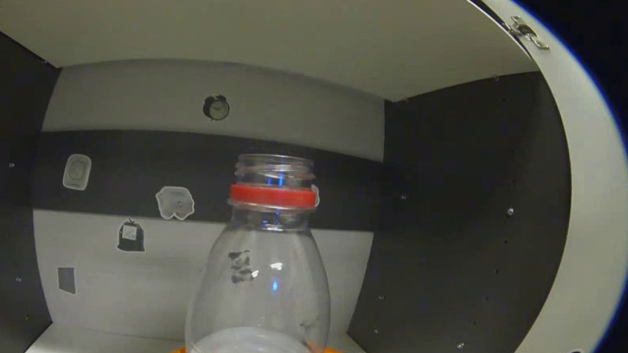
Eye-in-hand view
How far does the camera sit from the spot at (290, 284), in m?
0.078
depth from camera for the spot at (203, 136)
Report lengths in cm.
27.6
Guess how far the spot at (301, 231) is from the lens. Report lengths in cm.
8.8
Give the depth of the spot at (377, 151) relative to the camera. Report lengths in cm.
37.8
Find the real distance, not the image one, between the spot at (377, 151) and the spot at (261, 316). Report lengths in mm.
341
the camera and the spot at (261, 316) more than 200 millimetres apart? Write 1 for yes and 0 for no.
0
